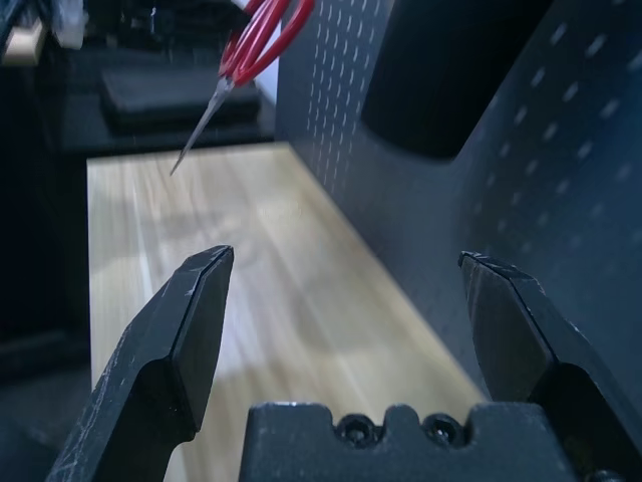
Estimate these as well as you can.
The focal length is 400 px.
* **depth reading for the spot at pixel (19, 104):** 0.535 m
* **the spot at pixel (417, 175) observed depth:** 0.364 m
* **depth order the spot at pixel (408, 94) vs the spot at pixel (414, 284) - farther:** the spot at pixel (414, 284)
* **farther target (the spot at pixel (142, 362), the spot at pixel (147, 243)):** the spot at pixel (147, 243)
